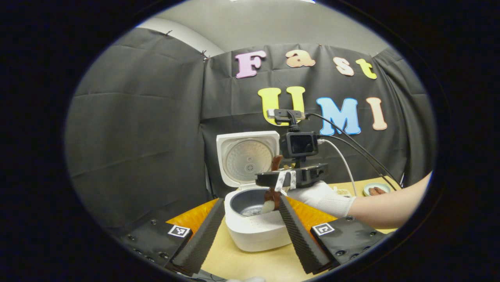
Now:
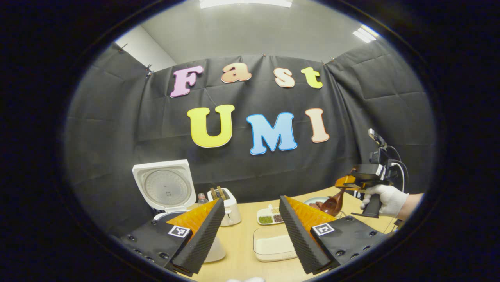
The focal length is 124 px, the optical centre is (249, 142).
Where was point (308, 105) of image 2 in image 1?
[367, 94]
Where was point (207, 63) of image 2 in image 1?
[268, 49]
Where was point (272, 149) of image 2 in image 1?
[339, 131]
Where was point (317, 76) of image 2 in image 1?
[370, 68]
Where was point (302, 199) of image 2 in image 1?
[361, 184]
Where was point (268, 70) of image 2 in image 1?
[328, 58]
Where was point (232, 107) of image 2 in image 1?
[302, 89]
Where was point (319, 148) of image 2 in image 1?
[378, 136]
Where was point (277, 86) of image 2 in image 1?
[339, 73]
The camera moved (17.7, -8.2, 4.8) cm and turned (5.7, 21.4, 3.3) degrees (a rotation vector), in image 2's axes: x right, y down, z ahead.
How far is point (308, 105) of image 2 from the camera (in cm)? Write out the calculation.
In image 1: (367, 94)
Lens distortion: too large to triangulate
Depth by eye ~ 88.5 cm
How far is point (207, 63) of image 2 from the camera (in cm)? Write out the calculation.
In image 1: (268, 49)
Lens distortion: too large to triangulate
Depth by eye ~ 88.4 cm
